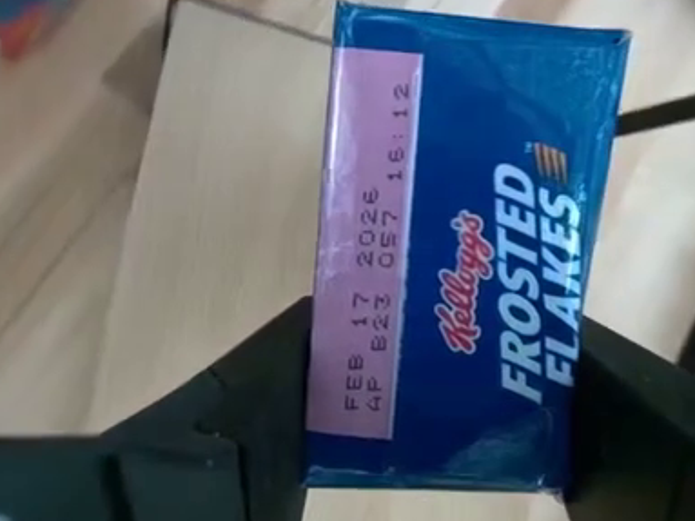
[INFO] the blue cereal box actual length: 6.4 cm
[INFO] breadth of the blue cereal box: 3.7 cm
